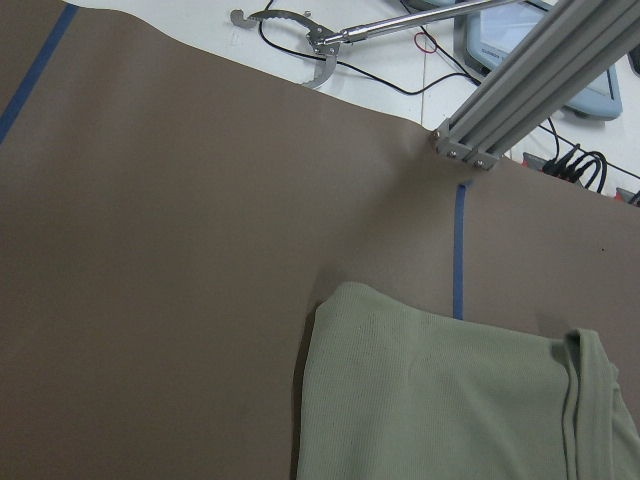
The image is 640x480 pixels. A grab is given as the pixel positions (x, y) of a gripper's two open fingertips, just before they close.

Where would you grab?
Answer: [[556, 344], [625, 371]]

